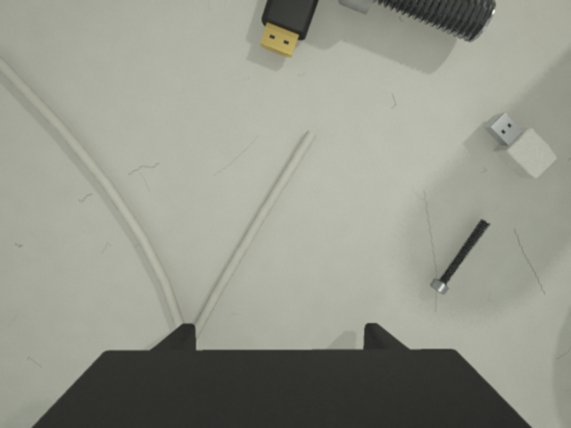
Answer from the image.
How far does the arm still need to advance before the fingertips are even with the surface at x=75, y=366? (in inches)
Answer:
0.5 in from the fingertips.
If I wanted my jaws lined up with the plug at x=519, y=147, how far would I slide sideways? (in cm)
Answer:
Approximately 10.1 cm right.
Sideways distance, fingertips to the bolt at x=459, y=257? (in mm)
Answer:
Approximately 83 mm right.
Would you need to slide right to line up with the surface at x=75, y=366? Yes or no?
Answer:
no
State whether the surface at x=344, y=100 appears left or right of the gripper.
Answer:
My answer: right.
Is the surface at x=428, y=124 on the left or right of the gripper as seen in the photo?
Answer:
For the surface at x=428, y=124, it's right.
